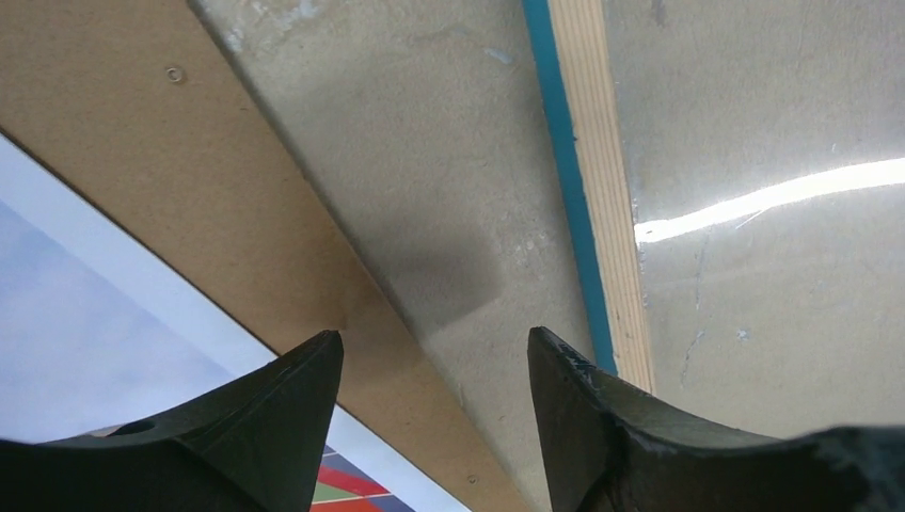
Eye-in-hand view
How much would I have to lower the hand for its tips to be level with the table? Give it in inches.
Approximately 0.8 inches
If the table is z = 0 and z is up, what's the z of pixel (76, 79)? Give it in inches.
Approximately 0.0 inches
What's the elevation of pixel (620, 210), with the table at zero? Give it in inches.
Approximately 0.7 inches
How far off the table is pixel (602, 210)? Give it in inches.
Approximately 0.7 inches
